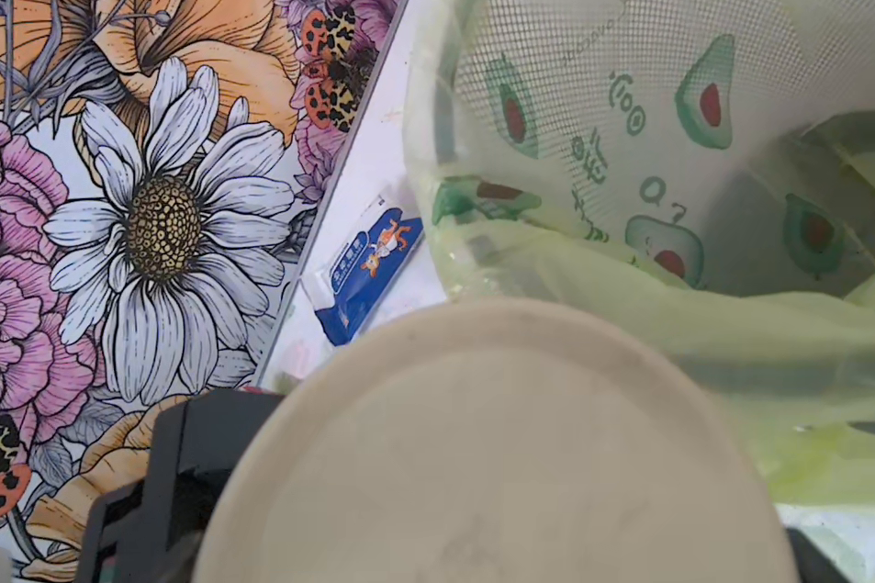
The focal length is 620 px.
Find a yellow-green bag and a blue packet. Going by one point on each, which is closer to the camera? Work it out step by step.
Yellow-green bag: pixel (812, 84), depth ~ 35.9 cm
Blue packet: pixel (377, 252), depth ~ 58.2 cm
Compare the depths: 35.9 < 58.2
Closer to the camera: yellow-green bag
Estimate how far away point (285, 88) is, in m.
0.714
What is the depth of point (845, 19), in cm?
31.5
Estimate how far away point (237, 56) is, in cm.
67.0
